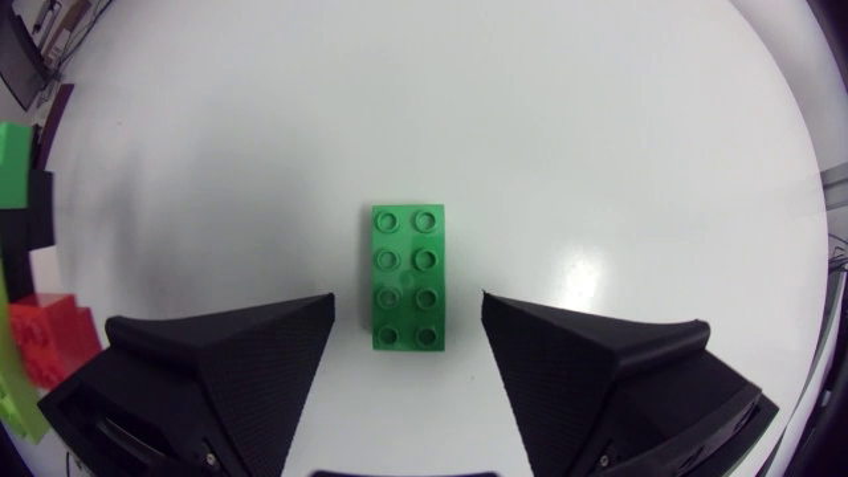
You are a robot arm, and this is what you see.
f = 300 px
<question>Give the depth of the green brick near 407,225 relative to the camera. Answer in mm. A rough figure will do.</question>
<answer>That's 128 mm.</answer>
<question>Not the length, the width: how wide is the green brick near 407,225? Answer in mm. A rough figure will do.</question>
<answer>I'd say 30 mm.</answer>
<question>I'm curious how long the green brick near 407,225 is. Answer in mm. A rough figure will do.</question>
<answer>close to 62 mm</answer>
